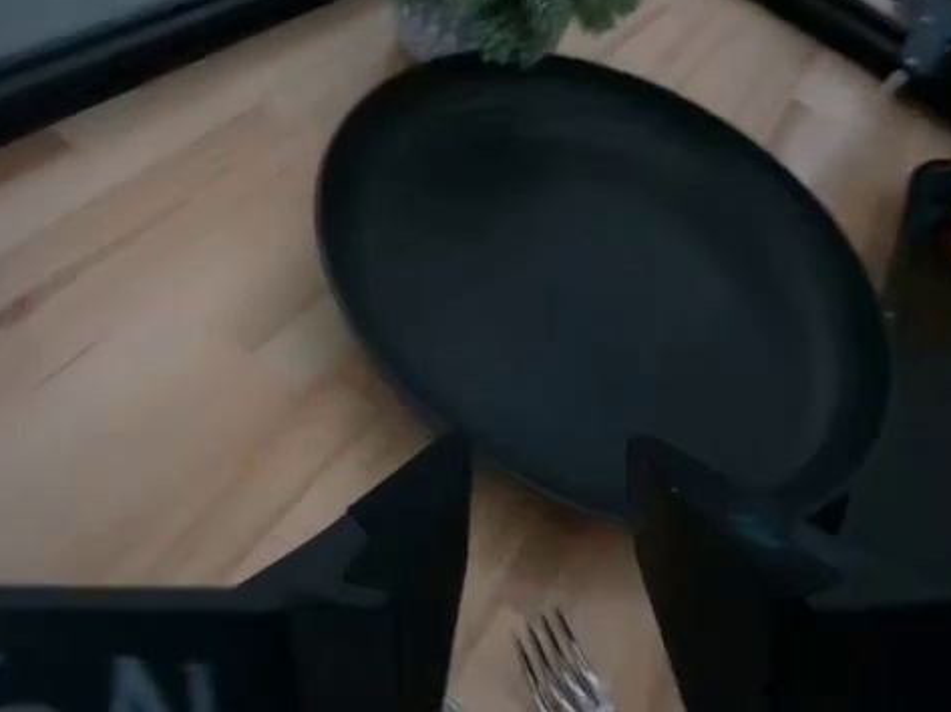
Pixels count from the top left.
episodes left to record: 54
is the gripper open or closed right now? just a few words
it's open
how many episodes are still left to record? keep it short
54 episodes
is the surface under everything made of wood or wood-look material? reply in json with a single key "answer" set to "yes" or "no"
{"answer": "yes"}
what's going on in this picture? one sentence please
a dark gripper is reaching over a light wooden surface with a big black oval plate, part of a fork and a bit of greenery at the top.
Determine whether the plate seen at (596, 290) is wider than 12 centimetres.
Yes
